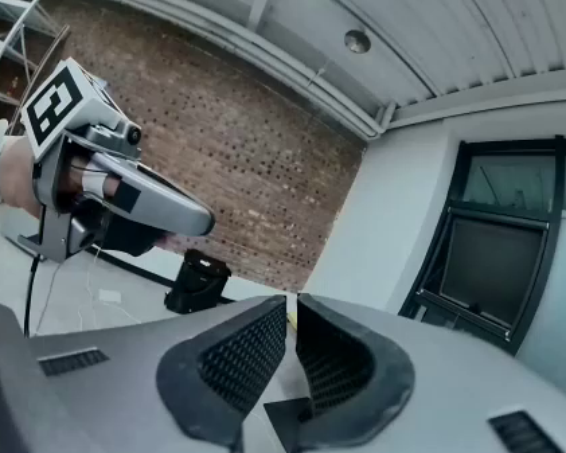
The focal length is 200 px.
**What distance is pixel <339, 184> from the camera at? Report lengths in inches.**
Around 96.8in

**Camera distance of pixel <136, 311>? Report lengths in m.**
Around 1.484m

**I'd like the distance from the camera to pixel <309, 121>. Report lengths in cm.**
Around 214.2cm

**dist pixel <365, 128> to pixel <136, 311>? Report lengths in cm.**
Around 291.6cm

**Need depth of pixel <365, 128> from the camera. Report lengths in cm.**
Around 205.6cm

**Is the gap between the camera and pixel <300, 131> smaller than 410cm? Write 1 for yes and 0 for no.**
1

